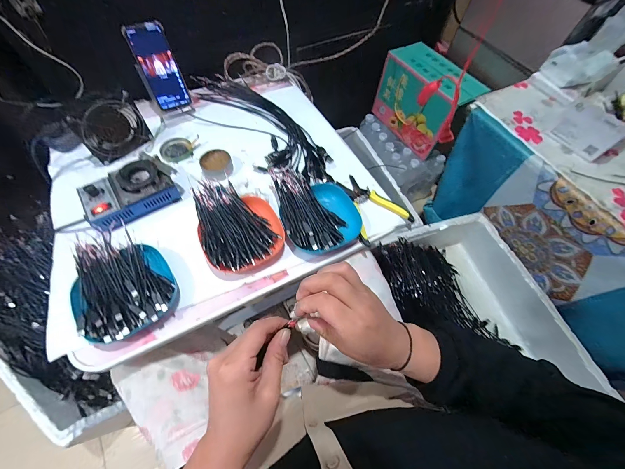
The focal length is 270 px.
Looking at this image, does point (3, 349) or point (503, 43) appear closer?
point (3, 349)

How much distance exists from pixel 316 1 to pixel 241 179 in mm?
548

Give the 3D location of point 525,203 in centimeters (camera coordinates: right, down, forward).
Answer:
(52.8, -7.6, 66.5)

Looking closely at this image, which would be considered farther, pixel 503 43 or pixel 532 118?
pixel 503 43

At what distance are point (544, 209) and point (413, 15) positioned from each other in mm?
734

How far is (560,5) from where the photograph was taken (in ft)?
2.047

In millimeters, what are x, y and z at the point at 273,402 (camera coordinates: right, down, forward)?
(-36, 152, 242)

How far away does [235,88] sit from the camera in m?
0.704

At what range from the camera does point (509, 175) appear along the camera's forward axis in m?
0.671

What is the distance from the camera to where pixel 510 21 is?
70.9cm

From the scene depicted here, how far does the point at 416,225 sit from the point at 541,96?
45.1 centimetres

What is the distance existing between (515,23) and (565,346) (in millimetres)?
834

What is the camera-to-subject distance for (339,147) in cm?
61.5

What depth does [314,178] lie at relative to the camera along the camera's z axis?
1.846 ft

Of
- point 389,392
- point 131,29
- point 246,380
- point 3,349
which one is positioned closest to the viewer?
point 246,380

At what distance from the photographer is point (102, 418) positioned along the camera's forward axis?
63.0 centimetres

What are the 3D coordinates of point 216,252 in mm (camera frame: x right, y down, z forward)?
(-155, 29, 435)

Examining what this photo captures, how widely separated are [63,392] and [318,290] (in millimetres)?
798

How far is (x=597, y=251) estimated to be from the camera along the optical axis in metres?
0.571

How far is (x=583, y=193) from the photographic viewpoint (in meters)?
0.558

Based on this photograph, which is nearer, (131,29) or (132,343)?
(132,343)

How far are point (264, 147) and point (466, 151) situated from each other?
554 mm

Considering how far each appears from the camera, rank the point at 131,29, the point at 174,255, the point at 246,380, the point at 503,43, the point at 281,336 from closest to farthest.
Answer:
the point at 246,380, the point at 281,336, the point at 174,255, the point at 131,29, the point at 503,43
